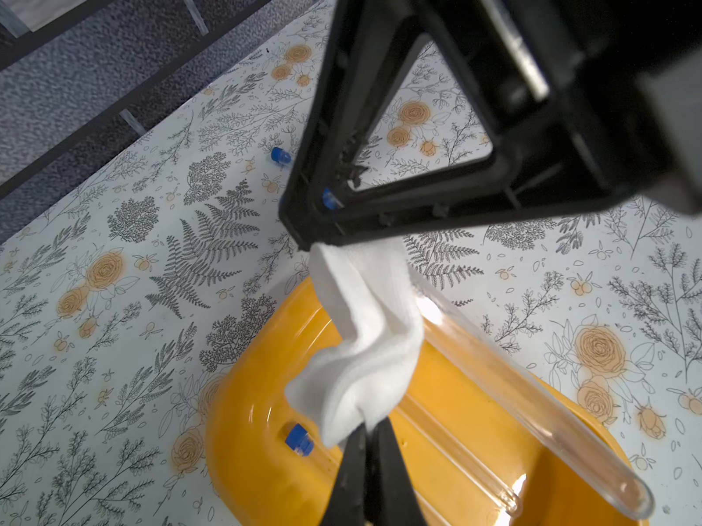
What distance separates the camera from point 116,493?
0.813 feet

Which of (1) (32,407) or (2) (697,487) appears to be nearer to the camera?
(2) (697,487)

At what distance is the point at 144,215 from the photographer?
0.354 metres

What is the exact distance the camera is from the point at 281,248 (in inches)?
12.36

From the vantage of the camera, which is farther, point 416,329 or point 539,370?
point 539,370

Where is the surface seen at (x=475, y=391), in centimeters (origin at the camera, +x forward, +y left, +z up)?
(23.5, -10.2, -9.8)

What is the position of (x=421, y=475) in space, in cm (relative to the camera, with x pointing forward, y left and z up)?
(21.9, -5.3, -14.9)

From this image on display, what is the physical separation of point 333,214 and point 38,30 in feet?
1.480

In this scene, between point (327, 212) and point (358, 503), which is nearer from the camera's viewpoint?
point (358, 503)

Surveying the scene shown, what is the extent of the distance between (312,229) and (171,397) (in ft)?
0.861

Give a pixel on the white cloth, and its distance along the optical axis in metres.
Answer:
(366,336), 0.095 metres

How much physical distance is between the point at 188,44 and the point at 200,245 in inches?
11.46

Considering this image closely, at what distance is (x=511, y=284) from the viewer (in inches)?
10.53

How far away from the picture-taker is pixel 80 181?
1.356ft

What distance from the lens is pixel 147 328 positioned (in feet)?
0.981

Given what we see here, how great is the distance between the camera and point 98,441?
0.869 feet

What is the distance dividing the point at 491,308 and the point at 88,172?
1.716 feet

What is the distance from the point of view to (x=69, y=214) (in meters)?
0.368
